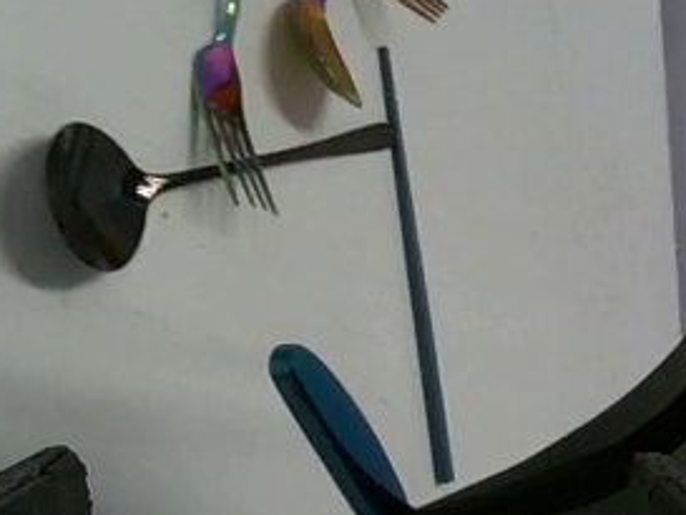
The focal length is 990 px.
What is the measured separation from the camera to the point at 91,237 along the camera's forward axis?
0.24 metres

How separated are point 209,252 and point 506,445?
0.23 metres

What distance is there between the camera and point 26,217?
0.842ft

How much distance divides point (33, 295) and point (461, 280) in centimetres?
25.1

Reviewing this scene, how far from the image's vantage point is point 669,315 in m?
0.79

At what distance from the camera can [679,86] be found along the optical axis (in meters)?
0.94

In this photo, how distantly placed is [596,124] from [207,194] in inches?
17.06

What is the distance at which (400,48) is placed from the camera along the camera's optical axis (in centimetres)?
44.8

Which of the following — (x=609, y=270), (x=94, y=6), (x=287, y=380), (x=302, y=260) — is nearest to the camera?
(x=287, y=380)

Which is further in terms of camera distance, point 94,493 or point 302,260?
point 302,260

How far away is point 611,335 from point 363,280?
1.044ft

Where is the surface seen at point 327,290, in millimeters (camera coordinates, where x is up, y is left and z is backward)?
(-13, 5, -369)

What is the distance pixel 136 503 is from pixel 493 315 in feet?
0.86

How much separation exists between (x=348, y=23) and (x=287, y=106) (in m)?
0.07

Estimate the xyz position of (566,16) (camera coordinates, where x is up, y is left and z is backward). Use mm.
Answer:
(157, -148, -661)

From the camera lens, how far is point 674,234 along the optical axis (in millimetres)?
879

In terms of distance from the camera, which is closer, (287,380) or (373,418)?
(287,380)

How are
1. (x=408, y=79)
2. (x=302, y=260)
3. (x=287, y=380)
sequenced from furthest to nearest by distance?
(x=408, y=79) → (x=302, y=260) → (x=287, y=380)

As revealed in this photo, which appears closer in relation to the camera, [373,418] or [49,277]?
[49,277]

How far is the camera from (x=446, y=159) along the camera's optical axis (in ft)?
1.55

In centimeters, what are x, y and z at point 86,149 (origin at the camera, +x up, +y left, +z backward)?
(2.7, 6.4, -25.5)

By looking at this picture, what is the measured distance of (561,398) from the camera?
1.837ft

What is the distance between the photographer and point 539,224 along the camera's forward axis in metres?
0.56
